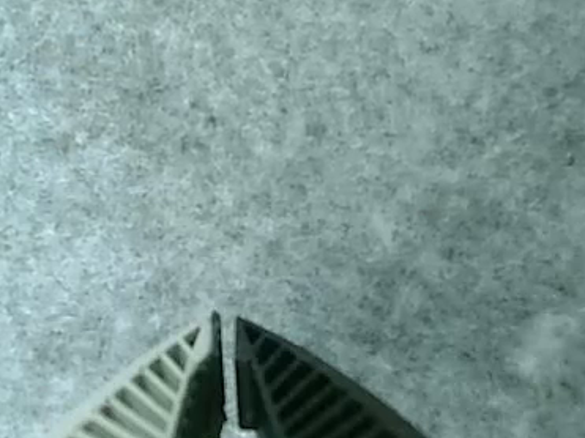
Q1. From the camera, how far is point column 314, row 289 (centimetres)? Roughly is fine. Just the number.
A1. 15

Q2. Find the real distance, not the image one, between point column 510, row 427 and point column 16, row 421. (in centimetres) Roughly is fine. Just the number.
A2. 11

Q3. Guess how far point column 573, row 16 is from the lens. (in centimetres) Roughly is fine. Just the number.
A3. 15

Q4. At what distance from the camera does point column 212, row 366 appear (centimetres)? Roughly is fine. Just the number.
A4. 12

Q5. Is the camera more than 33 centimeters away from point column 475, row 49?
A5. no

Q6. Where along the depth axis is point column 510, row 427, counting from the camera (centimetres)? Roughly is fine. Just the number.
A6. 15

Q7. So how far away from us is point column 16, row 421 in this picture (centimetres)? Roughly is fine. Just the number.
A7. 16

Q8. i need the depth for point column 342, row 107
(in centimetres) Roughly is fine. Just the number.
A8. 15

